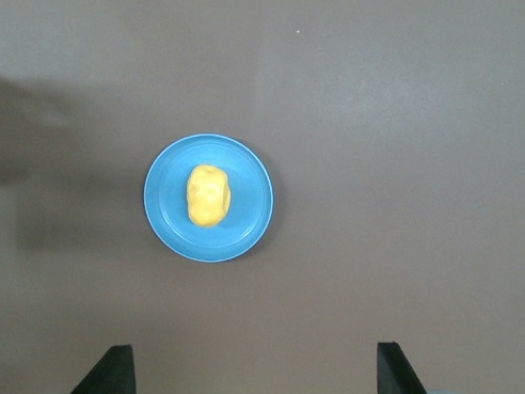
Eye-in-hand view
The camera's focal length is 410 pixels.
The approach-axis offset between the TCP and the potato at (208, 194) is 43.5 centimetres.
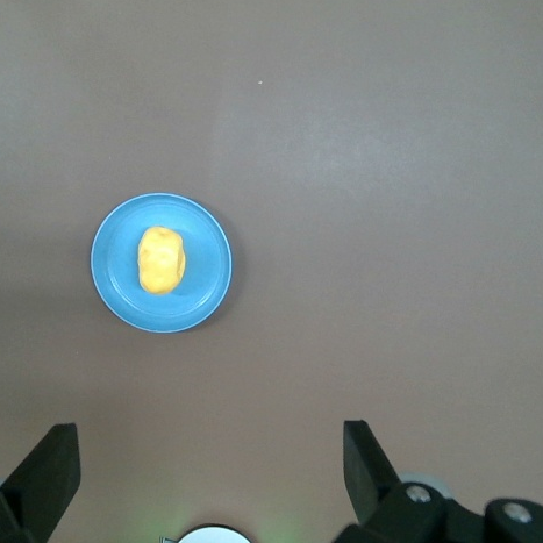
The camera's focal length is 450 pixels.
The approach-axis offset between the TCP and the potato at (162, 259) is 43.5 centimetres.
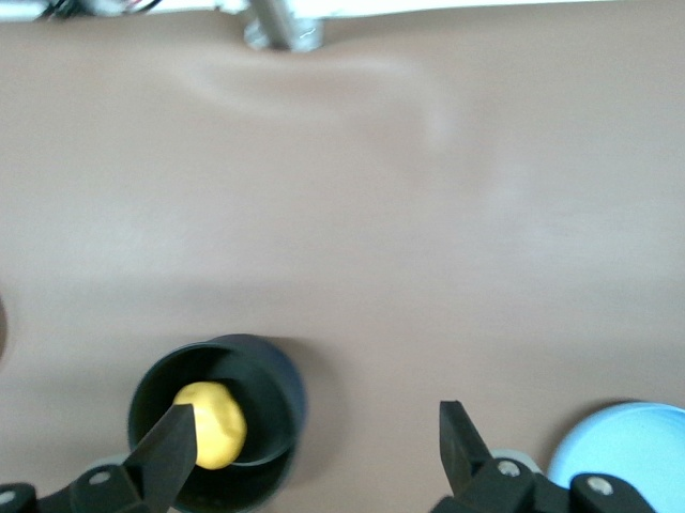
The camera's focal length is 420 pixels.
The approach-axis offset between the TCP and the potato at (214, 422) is 26.0 centimetres.
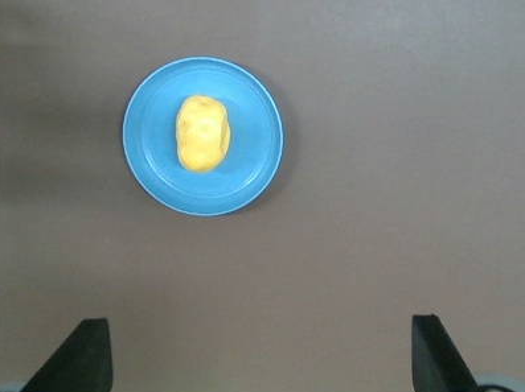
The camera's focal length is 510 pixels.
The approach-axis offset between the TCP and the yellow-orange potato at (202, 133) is 43.5 centimetres.
